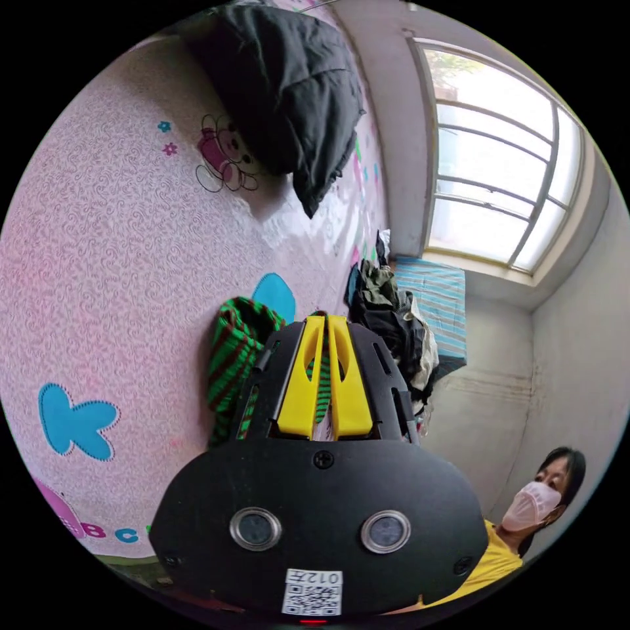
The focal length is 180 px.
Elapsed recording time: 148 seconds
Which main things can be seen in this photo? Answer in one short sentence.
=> There is a gripper, a patterned pink surface, several pieces of clothing, a blue striped covering, a window and a masked person.
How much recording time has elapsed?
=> 148 seconds
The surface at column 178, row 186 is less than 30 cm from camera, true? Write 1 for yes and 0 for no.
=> 1
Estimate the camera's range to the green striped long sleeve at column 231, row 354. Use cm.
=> 19 cm
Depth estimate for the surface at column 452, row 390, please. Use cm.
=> 201 cm
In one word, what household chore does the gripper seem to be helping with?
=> Laundry
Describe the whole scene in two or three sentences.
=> A black gripper with yellow fingers is held over a pale pink patterned surface, with a green and dark striped cloth at its tips. A black padded garment lies farther along the surface, and a pile of clothes sits near a blue striped covering. A window lets in bright light, and a person in a face mask and yellow top is at the lower right.
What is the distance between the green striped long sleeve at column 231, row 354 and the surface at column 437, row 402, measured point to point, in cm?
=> 268 cm
